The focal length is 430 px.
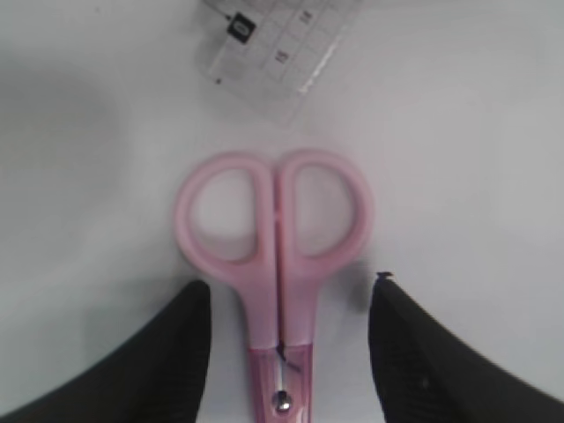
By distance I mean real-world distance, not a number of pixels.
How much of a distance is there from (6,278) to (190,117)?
0.064 meters

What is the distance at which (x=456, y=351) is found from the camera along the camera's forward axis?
8.2cm

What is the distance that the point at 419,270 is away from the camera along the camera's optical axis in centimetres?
12.4

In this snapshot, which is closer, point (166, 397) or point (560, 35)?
point (166, 397)

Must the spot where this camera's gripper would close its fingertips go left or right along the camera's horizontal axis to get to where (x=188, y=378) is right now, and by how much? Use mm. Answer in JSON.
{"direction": "left", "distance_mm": 23}

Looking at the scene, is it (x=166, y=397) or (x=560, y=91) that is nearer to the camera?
(x=166, y=397)

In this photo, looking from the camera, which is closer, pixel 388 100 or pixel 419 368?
pixel 419 368

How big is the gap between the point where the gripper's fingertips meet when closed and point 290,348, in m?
0.010

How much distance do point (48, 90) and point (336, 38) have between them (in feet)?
0.233

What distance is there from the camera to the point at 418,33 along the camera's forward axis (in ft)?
0.362

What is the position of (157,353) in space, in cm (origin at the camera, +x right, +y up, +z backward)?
(-2.3, -2.9, -8.2)

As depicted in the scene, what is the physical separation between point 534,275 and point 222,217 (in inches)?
3.64

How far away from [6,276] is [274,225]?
71 mm

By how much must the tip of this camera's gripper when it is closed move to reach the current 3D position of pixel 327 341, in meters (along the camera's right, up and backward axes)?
(0.011, -0.010, -0.005)

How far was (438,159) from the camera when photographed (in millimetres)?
118

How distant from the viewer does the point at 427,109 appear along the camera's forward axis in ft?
0.376

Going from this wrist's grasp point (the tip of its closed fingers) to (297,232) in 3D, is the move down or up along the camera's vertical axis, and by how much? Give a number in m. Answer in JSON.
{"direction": "up", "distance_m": 0.022}

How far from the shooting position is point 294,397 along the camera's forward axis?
126mm

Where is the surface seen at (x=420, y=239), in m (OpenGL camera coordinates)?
(0.039, -0.012, -0.122)

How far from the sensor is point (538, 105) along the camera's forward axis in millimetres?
117

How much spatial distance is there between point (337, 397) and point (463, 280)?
5.1 cm

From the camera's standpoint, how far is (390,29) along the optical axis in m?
0.109

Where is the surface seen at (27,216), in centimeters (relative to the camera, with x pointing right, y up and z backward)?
(-6.4, -0.5, -11.1)

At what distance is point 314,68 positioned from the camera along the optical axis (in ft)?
0.359

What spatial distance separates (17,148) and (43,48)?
0.082 feet
